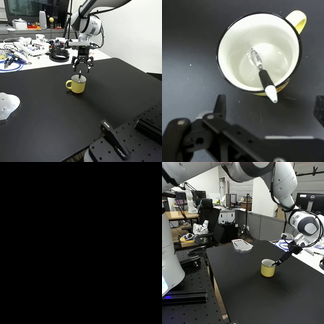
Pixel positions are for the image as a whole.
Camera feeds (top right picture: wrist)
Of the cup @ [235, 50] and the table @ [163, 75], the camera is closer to the cup.
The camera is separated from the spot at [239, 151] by 8.3 cm.
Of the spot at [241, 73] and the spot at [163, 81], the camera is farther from the spot at [163, 81].
